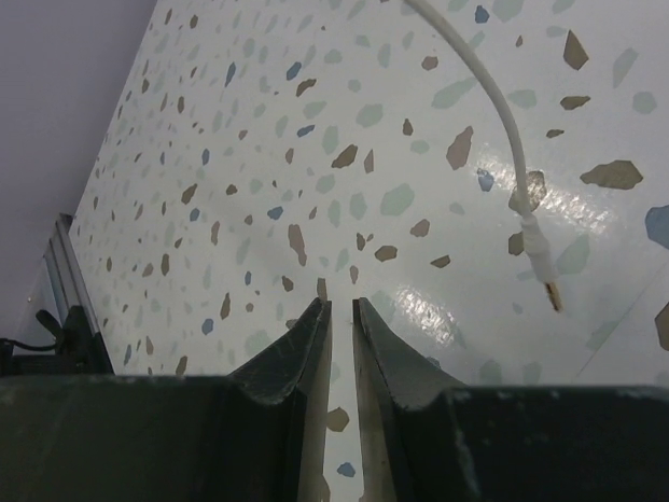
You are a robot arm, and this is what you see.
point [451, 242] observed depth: 194 millimeters
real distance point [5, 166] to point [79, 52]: 176 millimeters
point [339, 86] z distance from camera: 266 millimeters
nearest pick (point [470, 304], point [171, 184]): point [470, 304]
